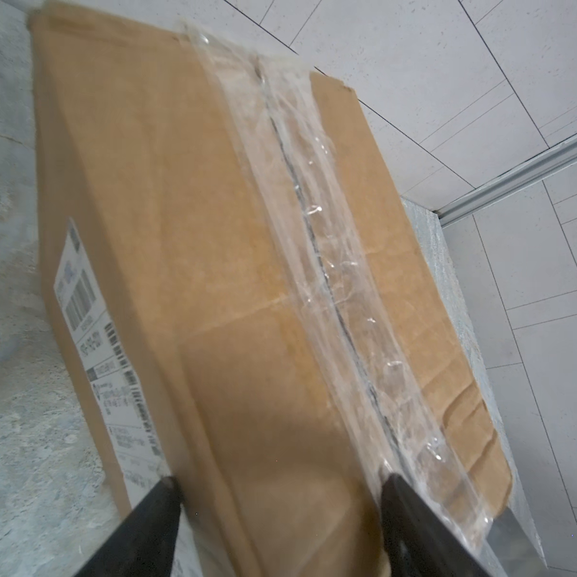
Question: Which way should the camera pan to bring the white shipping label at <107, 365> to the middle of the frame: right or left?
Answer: Left

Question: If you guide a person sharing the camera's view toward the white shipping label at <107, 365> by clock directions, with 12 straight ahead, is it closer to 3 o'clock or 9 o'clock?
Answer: 9 o'clock

